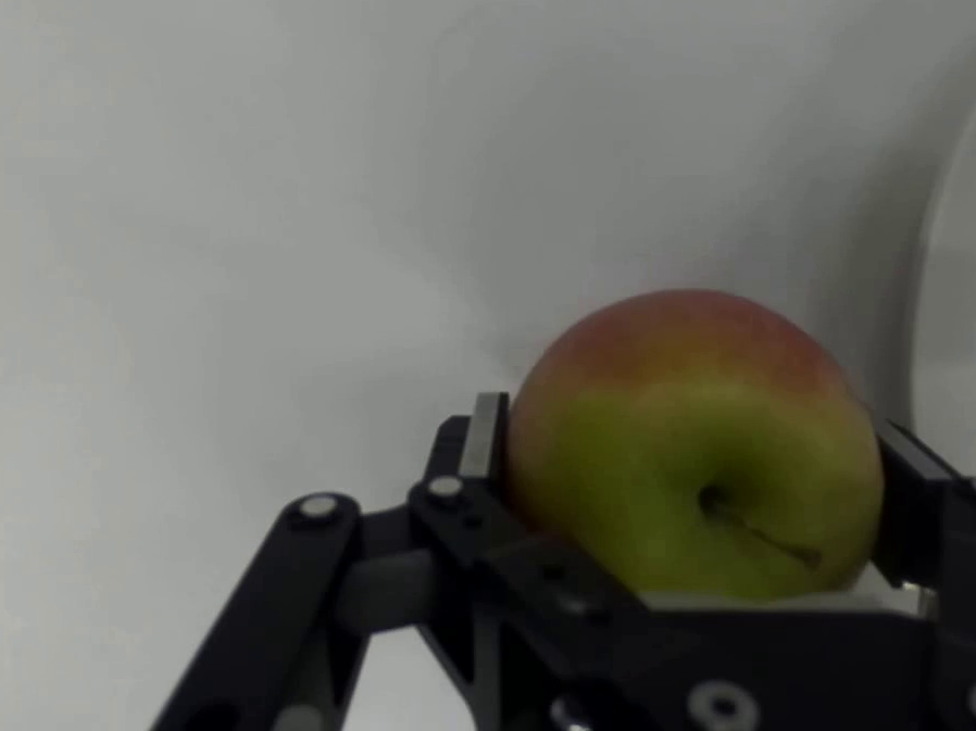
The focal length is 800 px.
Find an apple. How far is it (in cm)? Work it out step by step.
Pixel: (692, 446)
Opposite edges: (509, 430), (877, 455)
Apparent size = sqrt((877 - 509)^2 + (455 - 430)^2) = 369 px
Physical size ≈ 6.2 cm
Distance from the camera = focal length * physical size / apparent size = 800 * 6.2 / 369 = 13.4 cm
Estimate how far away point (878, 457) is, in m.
0.139
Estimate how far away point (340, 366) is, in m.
0.195
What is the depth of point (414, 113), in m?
0.187
